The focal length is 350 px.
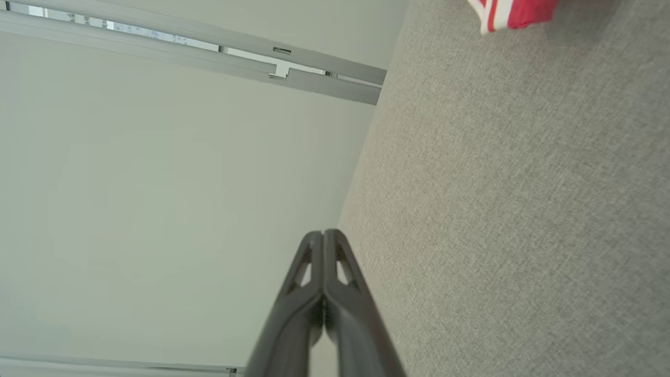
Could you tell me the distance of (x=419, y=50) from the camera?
1.104 ft

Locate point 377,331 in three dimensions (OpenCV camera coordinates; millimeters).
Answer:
(8, 29, 69)

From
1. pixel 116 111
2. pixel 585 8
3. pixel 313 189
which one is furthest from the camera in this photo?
pixel 313 189

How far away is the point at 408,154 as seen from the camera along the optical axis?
0.32 metres

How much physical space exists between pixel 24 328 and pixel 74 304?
8.08 inches

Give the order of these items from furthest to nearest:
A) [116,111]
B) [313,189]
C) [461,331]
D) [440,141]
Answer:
1. [313,189]
2. [116,111]
3. [440,141]
4. [461,331]

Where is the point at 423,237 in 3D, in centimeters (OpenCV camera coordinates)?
(6.6, 3.7, 26.8)

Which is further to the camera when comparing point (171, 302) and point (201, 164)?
point (171, 302)

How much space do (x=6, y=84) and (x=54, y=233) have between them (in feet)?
1.19

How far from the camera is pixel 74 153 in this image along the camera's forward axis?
729 mm

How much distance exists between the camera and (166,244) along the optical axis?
2.867ft

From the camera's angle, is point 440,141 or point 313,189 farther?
point 313,189

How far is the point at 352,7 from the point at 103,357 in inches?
48.79

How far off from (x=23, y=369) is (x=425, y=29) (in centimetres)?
152.2

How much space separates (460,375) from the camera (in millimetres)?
210

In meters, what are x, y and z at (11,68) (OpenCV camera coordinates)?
(-0.621, -0.233, 0.632)

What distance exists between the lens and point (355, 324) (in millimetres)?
71

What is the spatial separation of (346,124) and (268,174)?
0.697 feet

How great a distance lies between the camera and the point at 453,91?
265mm

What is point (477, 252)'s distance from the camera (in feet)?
0.69

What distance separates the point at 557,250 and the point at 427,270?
0.338 feet

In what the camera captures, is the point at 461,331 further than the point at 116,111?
No

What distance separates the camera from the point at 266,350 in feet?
0.21
